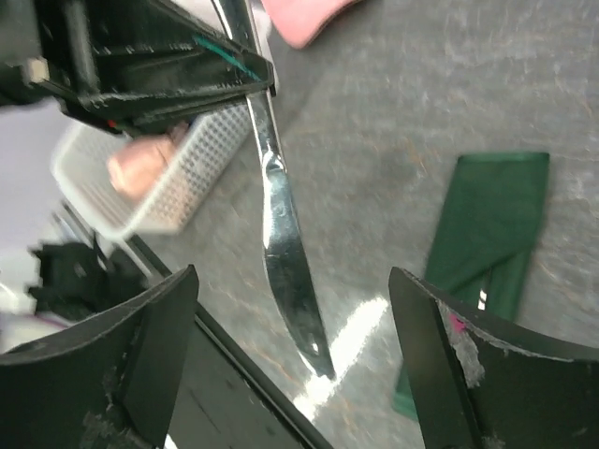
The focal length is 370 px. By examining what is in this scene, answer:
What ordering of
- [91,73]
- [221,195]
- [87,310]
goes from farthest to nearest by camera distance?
[221,195], [87,310], [91,73]

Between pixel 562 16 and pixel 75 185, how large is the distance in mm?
655

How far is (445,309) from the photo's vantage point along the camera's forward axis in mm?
98

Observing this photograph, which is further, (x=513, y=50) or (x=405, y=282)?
(x=513, y=50)

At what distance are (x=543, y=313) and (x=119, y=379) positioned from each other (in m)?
0.344

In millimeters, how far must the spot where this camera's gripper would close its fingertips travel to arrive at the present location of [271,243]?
37

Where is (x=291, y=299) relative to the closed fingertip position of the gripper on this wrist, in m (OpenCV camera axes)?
(-0.001, 0.016, 0.033)

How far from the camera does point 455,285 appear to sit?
0.334 meters

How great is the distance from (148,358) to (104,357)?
2.4 cm

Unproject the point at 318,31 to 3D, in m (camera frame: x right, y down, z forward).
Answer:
(0.031, -0.292, 0.546)

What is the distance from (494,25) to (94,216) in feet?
1.788

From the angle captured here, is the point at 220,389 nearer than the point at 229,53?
No

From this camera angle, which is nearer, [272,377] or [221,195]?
[272,377]

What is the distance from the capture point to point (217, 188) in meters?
0.540

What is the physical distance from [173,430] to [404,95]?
49.4cm

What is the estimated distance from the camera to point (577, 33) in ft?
1.230

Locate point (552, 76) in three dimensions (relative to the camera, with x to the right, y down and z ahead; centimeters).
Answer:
(26.2, -15.4, 37.2)

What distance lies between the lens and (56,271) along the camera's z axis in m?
0.413

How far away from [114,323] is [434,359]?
0.086 metres

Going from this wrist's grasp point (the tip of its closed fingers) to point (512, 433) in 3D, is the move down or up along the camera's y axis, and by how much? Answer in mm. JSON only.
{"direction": "down", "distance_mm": 19}

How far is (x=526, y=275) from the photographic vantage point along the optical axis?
0.322 meters

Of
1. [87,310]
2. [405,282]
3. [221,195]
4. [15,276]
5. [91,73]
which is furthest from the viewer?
[221,195]

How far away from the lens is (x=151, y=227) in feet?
1.585

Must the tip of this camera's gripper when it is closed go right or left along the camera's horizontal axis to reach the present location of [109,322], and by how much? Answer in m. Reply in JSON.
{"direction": "left", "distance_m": 0.045}

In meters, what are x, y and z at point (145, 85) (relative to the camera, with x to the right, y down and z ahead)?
(-0.074, -0.068, 0.176)

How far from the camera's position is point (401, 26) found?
48.1 centimetres

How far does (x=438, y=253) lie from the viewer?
0.354 m
